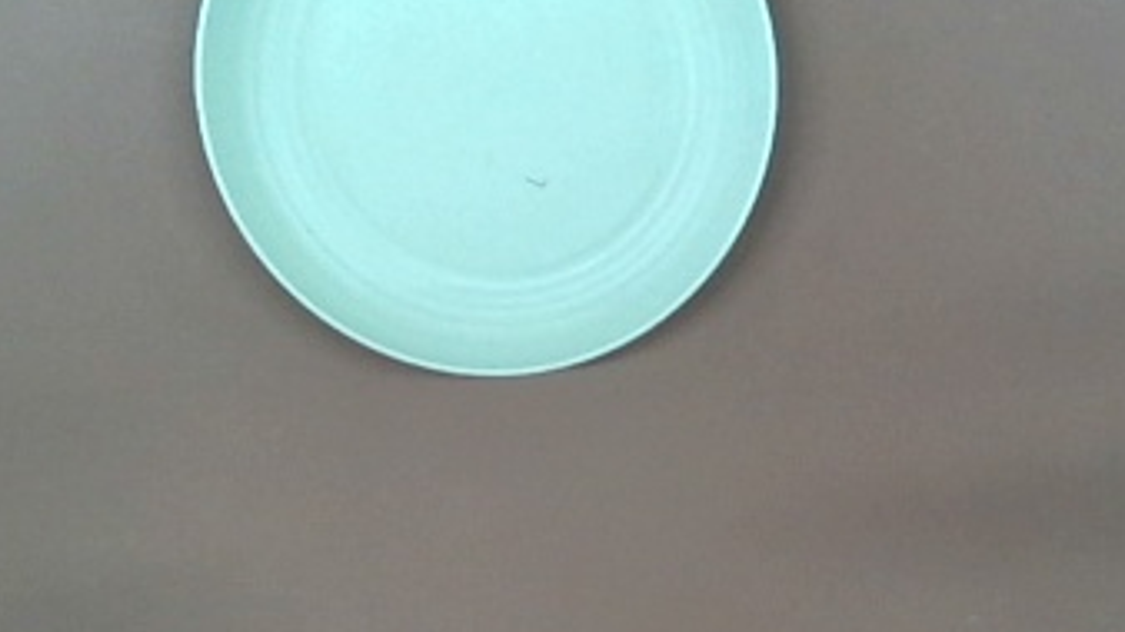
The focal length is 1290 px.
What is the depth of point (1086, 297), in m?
0.543
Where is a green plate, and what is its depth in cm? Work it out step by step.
Location: (487, 81)
Edges: (194, 78), (777, 78)
Span in pixels = 777 - 194 = 583 px
Real span ≈ 22.7 cm
Depth = focal length * real span / span in pixels = 1290 * 22.7 / 583 = 50.2 cm
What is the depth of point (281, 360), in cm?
55.3
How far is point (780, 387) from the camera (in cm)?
55.4
